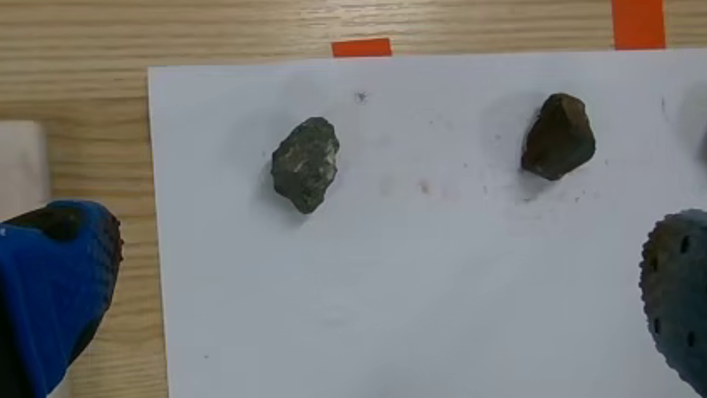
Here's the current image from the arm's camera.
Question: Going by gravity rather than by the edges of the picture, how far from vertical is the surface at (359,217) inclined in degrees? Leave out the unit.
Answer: 90

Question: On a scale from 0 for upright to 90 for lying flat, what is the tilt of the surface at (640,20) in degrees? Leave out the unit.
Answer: 90

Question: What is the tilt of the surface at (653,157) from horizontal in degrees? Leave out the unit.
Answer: 0

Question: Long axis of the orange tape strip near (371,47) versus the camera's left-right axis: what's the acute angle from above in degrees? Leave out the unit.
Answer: 2

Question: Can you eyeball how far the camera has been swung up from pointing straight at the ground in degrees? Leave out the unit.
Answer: 13

